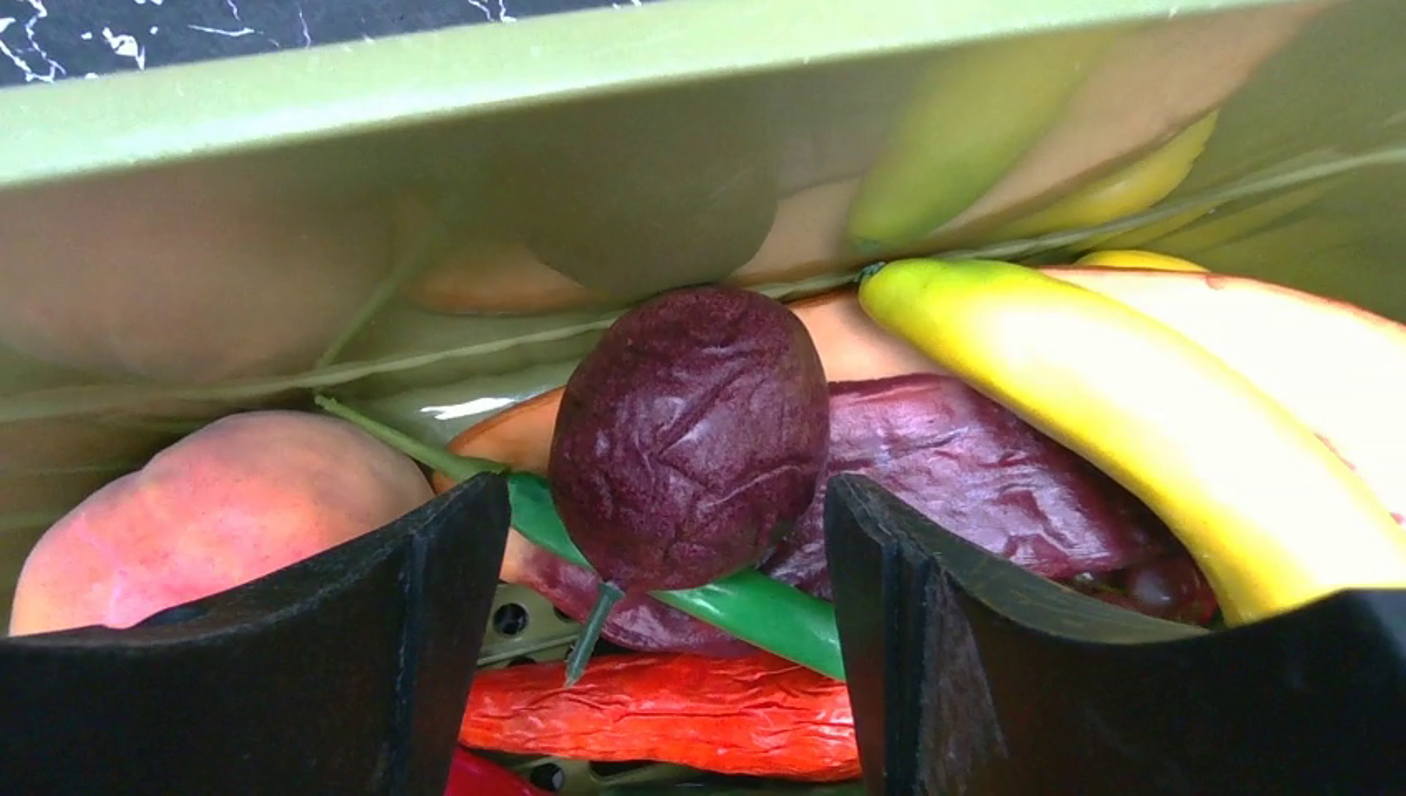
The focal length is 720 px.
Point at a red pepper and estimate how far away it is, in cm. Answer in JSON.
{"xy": [664, 718], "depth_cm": 18.2}
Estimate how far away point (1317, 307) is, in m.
0.161
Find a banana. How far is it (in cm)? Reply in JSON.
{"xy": [1128, 417], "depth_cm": 14.0}
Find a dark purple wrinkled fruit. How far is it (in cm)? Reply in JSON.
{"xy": [688, 423], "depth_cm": 12.4}
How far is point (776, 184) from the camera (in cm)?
9.9
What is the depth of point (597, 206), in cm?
9.2
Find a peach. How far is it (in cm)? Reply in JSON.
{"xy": [199, 506], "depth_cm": 13.1}
